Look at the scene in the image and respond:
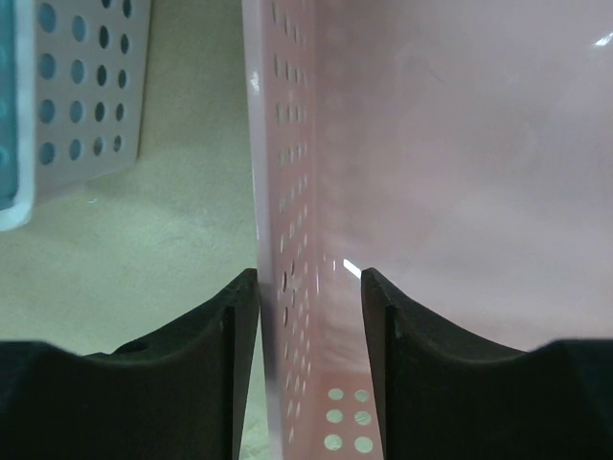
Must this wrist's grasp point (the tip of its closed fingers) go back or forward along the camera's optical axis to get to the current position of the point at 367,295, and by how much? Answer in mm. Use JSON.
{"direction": "back", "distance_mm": 20}

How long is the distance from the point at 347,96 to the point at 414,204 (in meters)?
0.07

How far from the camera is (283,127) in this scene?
5.35 inches

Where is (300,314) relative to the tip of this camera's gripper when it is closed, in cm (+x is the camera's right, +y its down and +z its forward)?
(-0.5, 2.1, 2.3)

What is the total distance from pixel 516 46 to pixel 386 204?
9.4 cm

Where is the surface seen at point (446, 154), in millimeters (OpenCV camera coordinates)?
(67, -40, 188)

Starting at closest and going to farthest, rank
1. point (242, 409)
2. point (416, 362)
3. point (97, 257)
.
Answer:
point (416, 362) < point (242, 409) < point (97, 257)

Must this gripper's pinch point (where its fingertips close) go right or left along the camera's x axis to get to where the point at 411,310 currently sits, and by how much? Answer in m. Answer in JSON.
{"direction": "right", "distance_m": 0.027}

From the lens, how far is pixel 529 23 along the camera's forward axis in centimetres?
16.8

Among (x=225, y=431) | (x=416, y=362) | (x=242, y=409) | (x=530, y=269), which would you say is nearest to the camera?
(x=416, y=362)

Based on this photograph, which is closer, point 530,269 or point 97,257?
point 530,269

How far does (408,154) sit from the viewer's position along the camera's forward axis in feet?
0.62

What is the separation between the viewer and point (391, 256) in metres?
0.21

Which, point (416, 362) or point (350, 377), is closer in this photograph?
point (416, 362)

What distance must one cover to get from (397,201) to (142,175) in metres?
0.14

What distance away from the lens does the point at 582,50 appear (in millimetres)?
168

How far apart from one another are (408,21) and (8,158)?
0.17 metres

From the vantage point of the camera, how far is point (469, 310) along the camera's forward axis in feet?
0.69

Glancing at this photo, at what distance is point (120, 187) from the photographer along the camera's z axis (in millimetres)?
211

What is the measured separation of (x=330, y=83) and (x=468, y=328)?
0.15 m

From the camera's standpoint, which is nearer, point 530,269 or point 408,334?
point 408,334

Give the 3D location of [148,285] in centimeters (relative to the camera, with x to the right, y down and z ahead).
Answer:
(-10.0, 3.0, 22.8)

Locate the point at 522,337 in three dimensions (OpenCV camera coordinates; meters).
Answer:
(0.120, 0.059, 0.213)

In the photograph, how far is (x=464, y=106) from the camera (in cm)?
18.1

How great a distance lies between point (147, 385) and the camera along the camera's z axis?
0.05 m

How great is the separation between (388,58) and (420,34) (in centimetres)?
1.8

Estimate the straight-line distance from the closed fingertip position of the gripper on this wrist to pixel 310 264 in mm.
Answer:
47
